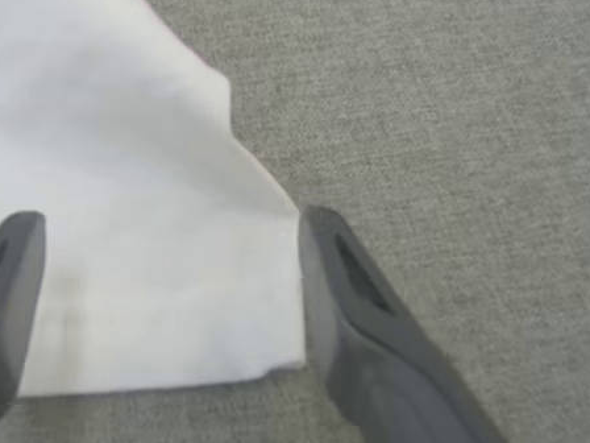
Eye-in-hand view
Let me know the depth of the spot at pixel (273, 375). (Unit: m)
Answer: ~0.118 m.
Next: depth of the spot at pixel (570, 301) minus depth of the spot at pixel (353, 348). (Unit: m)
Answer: ~0.039 m.
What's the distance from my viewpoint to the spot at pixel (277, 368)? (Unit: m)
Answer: ~0.119 m.
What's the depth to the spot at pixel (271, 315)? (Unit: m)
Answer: ~0.123 m.
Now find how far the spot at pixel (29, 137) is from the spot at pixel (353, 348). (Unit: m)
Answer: ~0.084 m.
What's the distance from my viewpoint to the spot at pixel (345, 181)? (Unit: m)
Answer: ~0.137 m.
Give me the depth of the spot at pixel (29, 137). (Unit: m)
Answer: ~0.132 m.
